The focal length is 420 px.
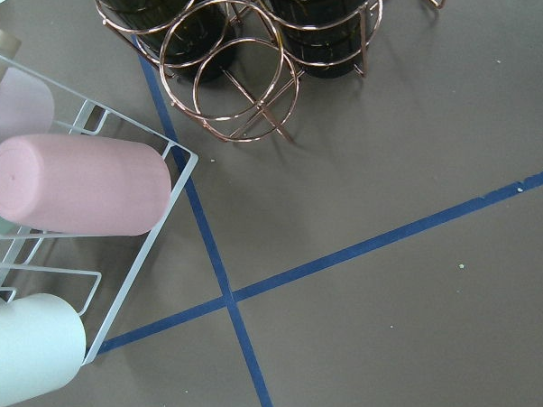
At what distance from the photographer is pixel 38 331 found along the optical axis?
285mm

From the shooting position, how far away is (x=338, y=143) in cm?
36.9

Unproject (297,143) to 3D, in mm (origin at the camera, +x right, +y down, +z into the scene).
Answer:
(23, -54, 378)

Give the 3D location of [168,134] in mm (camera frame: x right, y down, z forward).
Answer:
(-100, -66, 406)

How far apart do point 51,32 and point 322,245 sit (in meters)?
0.363

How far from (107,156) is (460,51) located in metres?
0.297

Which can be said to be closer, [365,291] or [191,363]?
[365,291]

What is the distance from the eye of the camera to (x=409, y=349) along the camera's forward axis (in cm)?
34.1

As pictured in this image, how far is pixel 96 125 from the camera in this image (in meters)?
0.423

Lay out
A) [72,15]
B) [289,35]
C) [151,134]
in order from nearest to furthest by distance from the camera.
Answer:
[289,35] < [151,134] < [72,15]

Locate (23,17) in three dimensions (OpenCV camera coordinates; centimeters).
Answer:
(-27.0, -20.3, 45.7)

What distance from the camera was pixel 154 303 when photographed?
39.2cm

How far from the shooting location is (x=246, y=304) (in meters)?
0.373

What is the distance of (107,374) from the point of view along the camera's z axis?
39.6cm

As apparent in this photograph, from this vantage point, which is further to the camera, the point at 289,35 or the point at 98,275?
the point at 98,275

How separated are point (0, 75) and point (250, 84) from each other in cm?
20.3

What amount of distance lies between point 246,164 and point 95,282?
186mm

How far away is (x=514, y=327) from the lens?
0.326 metres

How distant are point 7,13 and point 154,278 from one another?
340 mm

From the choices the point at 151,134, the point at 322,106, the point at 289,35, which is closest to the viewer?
the point at 289,35

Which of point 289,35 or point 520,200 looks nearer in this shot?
point 289,35

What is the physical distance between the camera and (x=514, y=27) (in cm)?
34.7

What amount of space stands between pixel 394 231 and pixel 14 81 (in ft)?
1.061
